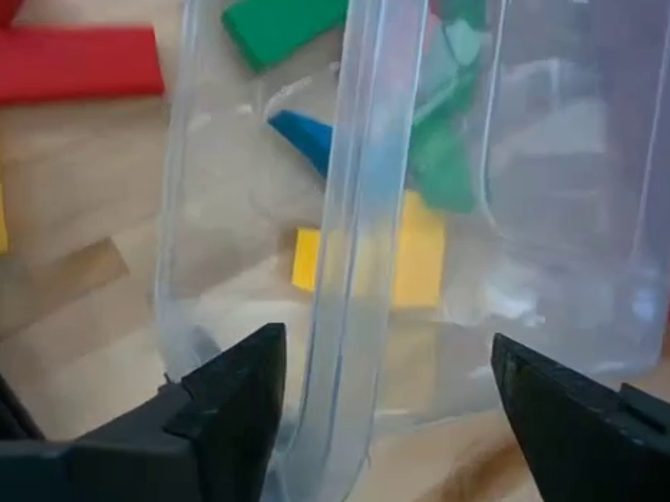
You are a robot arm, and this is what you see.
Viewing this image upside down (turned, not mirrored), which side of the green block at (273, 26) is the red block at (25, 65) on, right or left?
right
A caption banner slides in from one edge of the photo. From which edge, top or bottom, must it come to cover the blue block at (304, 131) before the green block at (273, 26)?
bottom
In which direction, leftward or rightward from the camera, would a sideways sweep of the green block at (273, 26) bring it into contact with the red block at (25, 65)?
leftward
